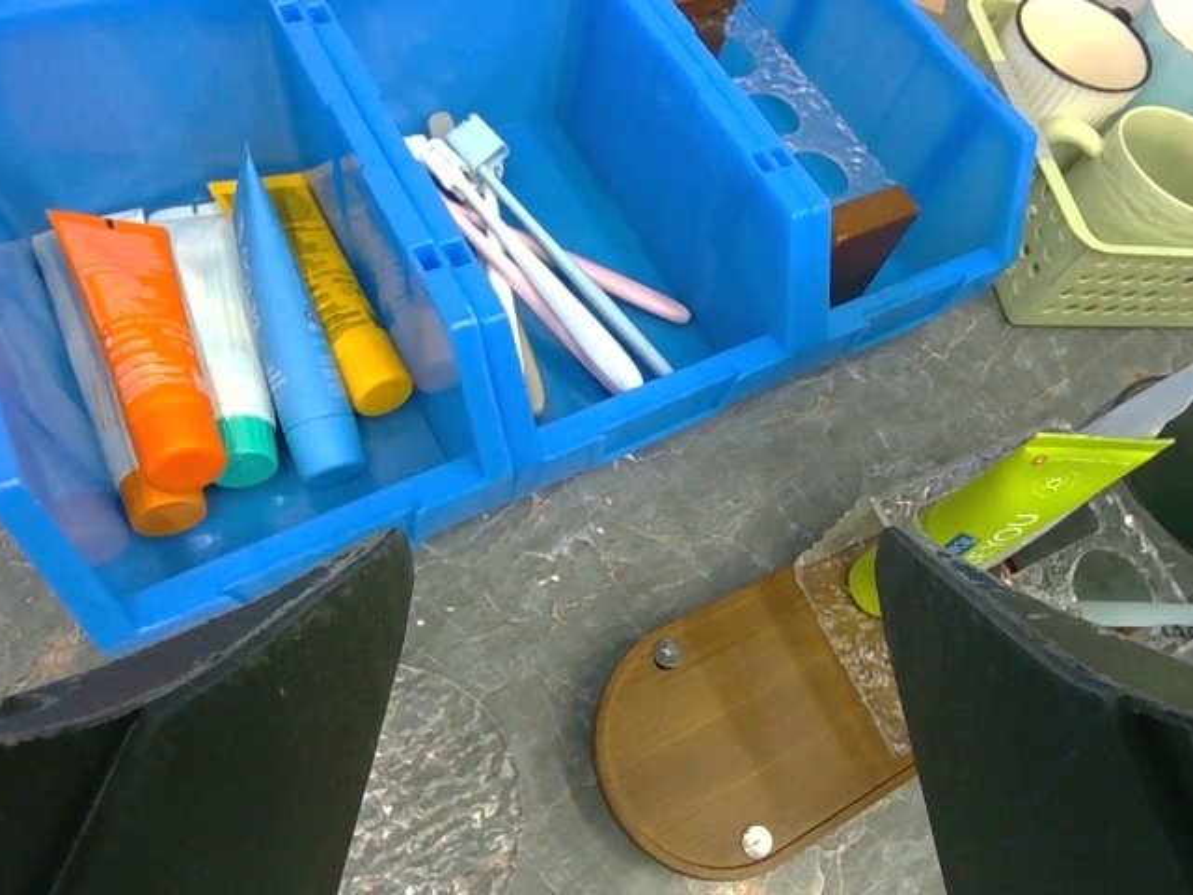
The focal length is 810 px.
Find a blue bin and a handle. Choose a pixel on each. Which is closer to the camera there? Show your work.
Blue bin: pixel (45, 103), depth ~ 32.3 cm
Handle: pixel (1067, 131), depth ~ 47.0 cm
Depths: 32.3 < 47.0
Answer: blue bin
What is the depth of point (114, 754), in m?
0.066
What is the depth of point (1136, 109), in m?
0.473
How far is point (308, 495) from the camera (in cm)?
34.9
